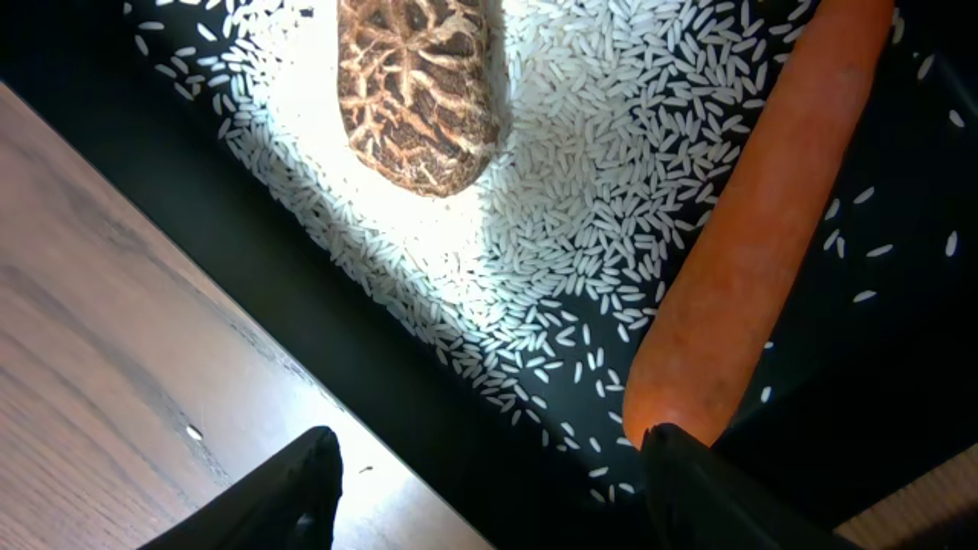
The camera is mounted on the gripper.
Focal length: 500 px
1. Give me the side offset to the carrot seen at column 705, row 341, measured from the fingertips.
About 0.057 m to the right.
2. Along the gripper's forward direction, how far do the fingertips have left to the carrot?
Estimated 0.040 m.
